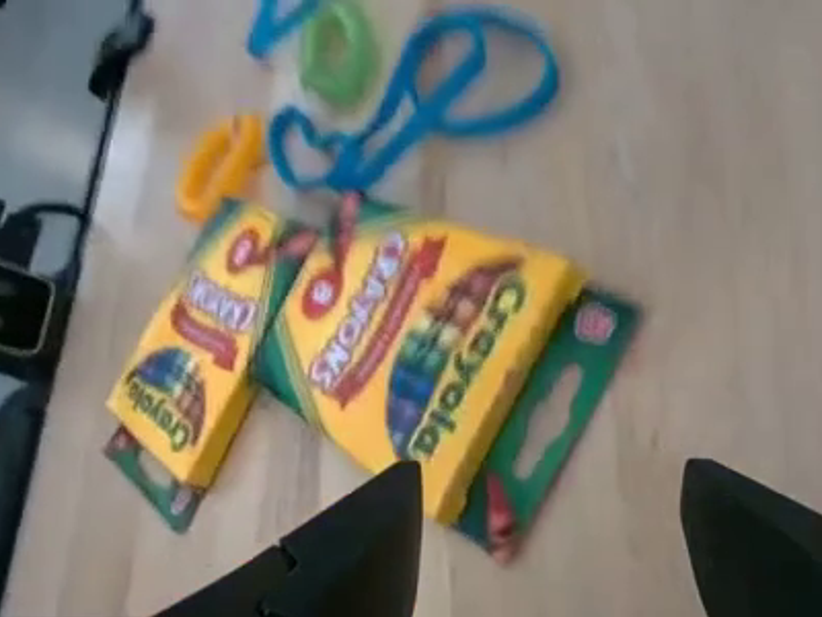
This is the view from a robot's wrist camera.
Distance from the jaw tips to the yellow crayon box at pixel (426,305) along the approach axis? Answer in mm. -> Still 83 millimeters.
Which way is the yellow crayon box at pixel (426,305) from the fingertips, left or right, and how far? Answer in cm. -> It comes to 2.7 centimeters left.
